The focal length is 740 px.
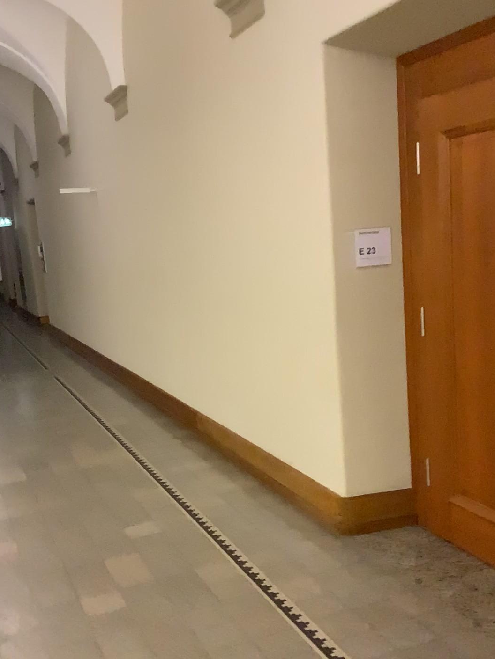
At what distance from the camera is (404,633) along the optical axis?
10.3 ft

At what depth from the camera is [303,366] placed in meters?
4.48

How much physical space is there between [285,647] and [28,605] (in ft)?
4.45

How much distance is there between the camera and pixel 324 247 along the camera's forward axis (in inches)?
160

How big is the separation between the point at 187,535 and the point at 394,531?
3.97ft

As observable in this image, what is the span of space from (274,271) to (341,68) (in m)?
1.32

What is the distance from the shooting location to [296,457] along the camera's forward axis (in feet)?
15.5

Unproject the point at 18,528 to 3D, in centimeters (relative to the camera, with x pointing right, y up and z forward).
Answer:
(-141, -123, 463)

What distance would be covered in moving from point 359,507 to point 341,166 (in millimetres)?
1914

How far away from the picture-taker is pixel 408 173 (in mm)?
4029

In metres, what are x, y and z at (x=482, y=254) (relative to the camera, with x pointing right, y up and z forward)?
(1.12, 0.36, 3.53)

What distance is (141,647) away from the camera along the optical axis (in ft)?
10.5

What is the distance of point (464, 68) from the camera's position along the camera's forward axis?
3.49m

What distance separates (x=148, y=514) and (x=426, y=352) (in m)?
2.03

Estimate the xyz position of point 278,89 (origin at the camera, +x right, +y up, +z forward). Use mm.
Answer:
(182, 1399, 4372)

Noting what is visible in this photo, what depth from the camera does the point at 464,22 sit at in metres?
3.36

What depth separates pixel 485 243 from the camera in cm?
349
